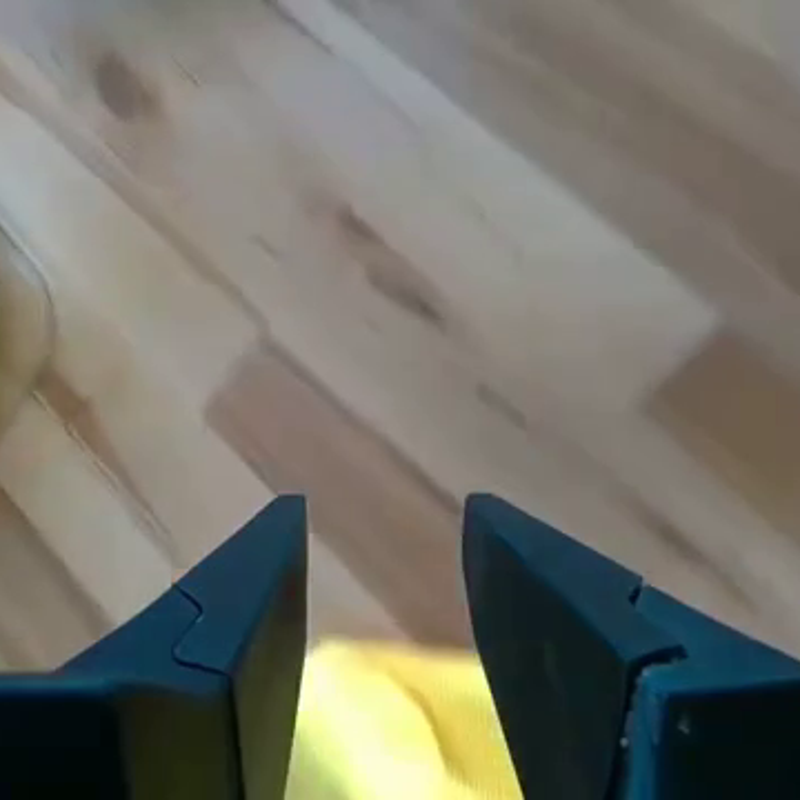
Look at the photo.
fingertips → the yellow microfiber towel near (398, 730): 12.6 cm
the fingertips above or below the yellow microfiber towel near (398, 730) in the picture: above
